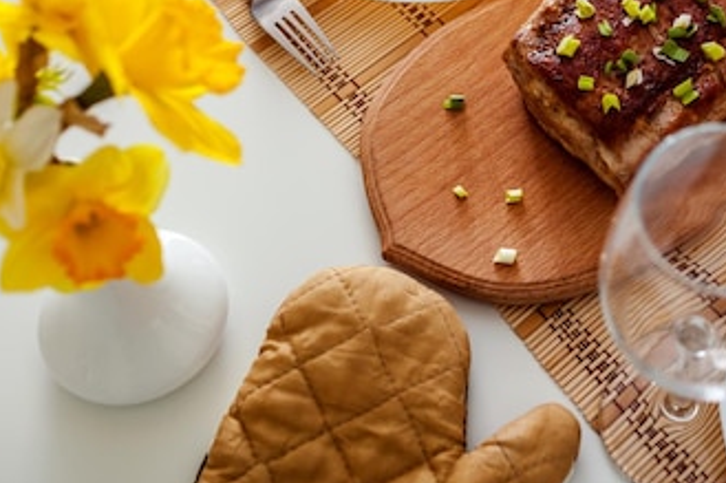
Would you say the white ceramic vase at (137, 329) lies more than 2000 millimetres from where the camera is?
no
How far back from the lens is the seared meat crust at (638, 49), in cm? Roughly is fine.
106 centimetres
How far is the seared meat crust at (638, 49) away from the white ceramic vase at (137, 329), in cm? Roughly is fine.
30 centimetres
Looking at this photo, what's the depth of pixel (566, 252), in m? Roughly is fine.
1.04 metres
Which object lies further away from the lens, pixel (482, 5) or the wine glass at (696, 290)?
pixel (482, 5)
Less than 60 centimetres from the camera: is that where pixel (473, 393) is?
no
